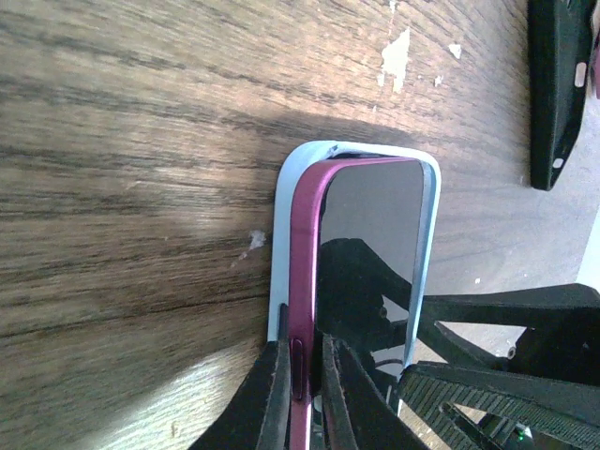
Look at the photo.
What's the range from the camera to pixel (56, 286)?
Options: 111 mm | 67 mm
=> 67 mm
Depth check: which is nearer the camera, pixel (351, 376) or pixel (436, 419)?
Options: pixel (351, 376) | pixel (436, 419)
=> pixel (351, 376)
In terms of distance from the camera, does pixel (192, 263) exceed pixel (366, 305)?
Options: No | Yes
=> No
